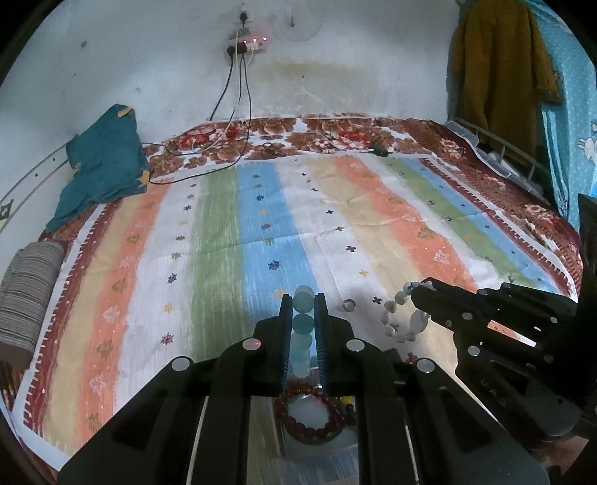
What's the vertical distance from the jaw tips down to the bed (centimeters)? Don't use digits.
Eighteen centimetres.
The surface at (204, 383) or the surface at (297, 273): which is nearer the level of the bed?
The surface at (297, 273).
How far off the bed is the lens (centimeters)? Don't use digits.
Twenty-nine centimetres.
